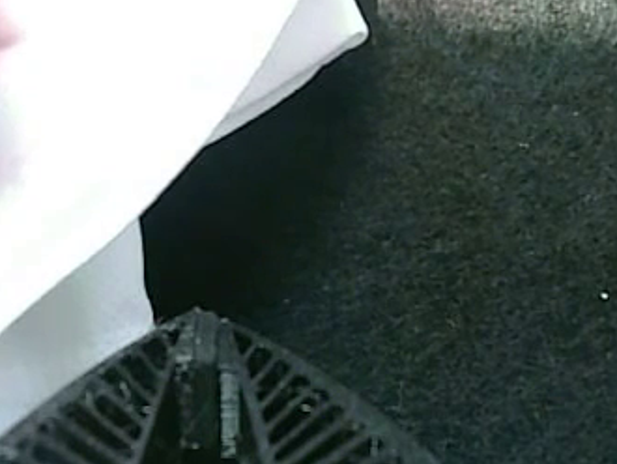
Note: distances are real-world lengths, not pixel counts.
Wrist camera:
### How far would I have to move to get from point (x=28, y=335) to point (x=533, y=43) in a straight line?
About 9.9 centimeters.

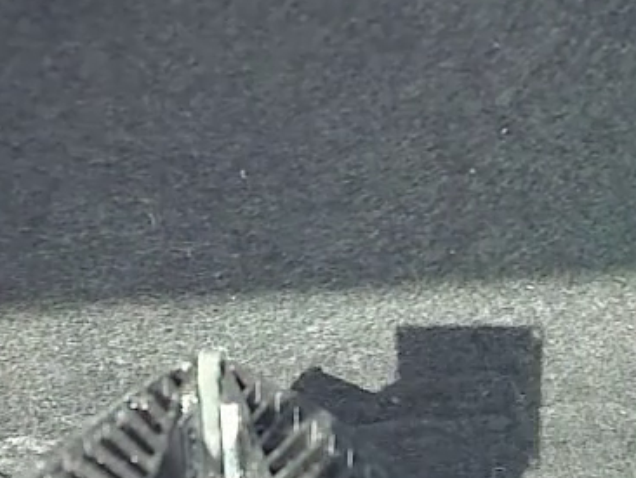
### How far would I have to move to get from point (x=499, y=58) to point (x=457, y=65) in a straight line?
About 0.9 centimeters.

